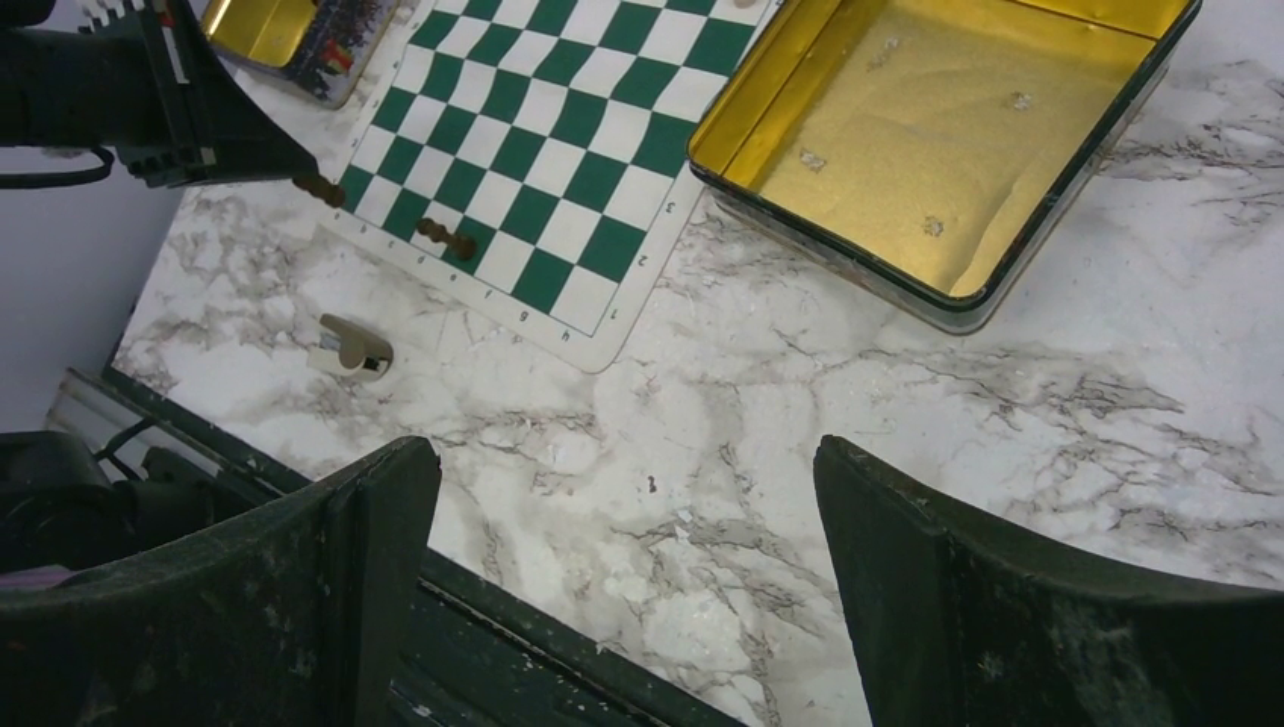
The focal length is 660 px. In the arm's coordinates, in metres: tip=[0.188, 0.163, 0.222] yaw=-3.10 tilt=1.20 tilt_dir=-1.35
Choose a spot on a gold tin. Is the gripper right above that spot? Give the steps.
Gold tin: at (916, 120)
Spot straight below the gripper: (809, 512)
Offset right in the picture ~ 0.074 m
Offset up in the picture ~ 0.202 m
Picture right, in the arm's axes = (cos(yaw), sin(yaw)) = (cos(-3.10), sin(-3.10)) = (-0.999, -0.042)
Picture up, in the arm's axes = (-sin(yaw), cos(yaw)) = (0.042, -0.999)
Move = offset right * picture right + offset up * picture up = 0.074 * (-0.999, -0.042) + 0.202 * (0.042, -0.999) = (-0.065, -0.205) m
New position = tip + move = (0.188, 0.163) + (-0.065, -0.205) = (0.123, -0.042) m
Distance to move = sqrt((-0.065)**2 + (-0.205)**2) = 0.215 m
Lined up (within 0.02 m)? 0.215 >= 0.02, so no
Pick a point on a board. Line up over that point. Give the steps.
Board: at (532, 114)
Spot straight below the gripper: (809, 512)
Offset right in the picture ~ -0.174 m
Offset up in the picture ~ 0.284 m
Picture right, in the arm's axes = (cos(yaw), sin(yaw)) = (cos(-3.10), sin(-3.10)) = (-0.999, -0.042)
Picture up, in the arm's axes = (-sin(yaw), cos(yaw)) = (0.042, -0.999)
Move = offset right * picture right + offset up * picture up = -0.174 * (-0.999, -0.042) + 0.284 * (0.042, -0.999) = (0.186, -0.276) m
New position = tip + move = (0.188, 0.163) + (0.186, -0.276) = (0.374, -0.113) m
Distance to move = sqrt(0.186**2 + (-0.276)**2) = 0.333 m
Lined up before the move (within 0.02 m)? 0.333 >= 0.02, so no
